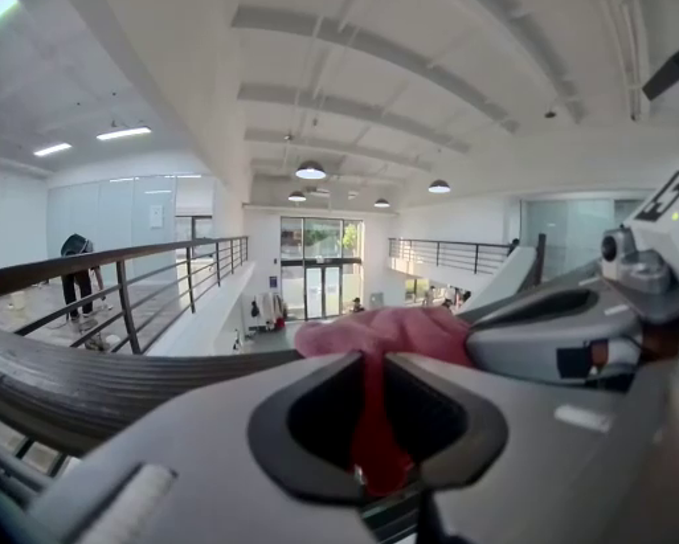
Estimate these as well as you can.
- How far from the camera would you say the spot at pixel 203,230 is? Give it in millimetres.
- I'd estimate 5674 millimetres.
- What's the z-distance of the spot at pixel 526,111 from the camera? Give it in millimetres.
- That's 2119 millimetres.
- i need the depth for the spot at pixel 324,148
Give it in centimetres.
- Roughly 439.9 centimetres.
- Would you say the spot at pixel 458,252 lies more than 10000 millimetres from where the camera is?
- no
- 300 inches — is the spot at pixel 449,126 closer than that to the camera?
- yes
